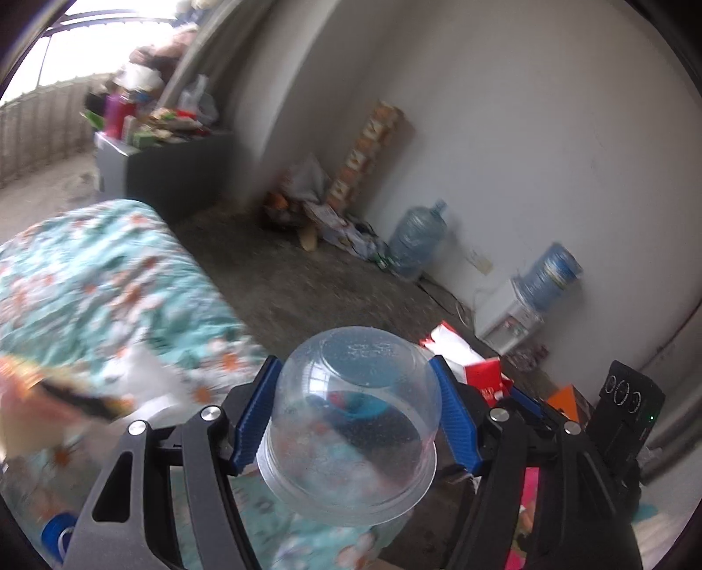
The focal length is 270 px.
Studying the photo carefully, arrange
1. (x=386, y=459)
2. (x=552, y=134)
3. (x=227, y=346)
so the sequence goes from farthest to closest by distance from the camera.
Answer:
(x=552, y=134) > (x=227, y=346) > (x=386, y=459)

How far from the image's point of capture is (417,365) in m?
0.089

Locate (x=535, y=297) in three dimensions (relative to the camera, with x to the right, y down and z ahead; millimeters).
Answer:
(1056, 11, 1285)

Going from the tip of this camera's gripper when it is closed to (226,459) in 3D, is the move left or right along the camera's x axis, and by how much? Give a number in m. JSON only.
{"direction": "left", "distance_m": 0.031}

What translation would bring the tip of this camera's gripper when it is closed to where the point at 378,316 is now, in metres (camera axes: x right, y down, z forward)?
(0.127, 0.060, 1.100)

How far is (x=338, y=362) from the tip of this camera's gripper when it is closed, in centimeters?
4.7

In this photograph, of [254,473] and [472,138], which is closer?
[254,473]

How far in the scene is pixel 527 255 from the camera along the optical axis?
1.400 m

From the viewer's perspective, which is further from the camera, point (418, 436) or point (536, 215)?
point (536, 215)

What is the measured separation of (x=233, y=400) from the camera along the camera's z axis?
0.240ft

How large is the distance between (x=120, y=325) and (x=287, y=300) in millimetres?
825

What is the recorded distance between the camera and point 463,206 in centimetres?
142.3

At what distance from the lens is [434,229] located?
4.447 ft

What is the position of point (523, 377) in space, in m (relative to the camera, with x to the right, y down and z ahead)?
(1.147, 0.547, 1.474)

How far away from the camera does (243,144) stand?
3.629 feet

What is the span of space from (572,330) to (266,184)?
7.204 ft

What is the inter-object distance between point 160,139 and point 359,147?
97.9 cm

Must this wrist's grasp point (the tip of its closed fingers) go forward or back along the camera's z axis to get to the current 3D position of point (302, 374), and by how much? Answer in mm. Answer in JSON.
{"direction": "back", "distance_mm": 46}

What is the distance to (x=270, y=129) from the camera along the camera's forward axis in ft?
3.360

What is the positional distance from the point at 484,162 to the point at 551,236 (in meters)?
0.613

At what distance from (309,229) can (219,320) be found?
43.74 inches

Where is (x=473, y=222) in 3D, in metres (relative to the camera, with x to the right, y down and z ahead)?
(0.726, -0.433, 1.446)

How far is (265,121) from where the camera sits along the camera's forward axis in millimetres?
1012

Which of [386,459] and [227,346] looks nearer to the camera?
[386,459]

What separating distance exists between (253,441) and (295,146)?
1.486m

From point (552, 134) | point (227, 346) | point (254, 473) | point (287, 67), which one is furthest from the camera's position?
point (552, 134)

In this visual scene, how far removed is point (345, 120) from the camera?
4.594 ft
